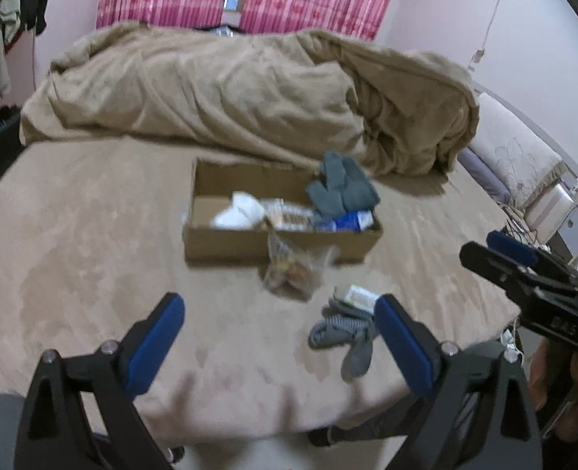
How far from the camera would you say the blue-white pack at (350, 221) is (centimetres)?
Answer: Approx. 30.1 centimetres
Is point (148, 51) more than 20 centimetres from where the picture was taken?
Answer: Yes
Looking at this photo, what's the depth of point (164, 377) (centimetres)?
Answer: Approx. 19.1 centimetres
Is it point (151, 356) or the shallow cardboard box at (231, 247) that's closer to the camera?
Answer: Point (151, 356)
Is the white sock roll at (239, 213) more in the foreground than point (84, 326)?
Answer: No
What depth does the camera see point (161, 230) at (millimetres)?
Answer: Approx. 298 millimetres
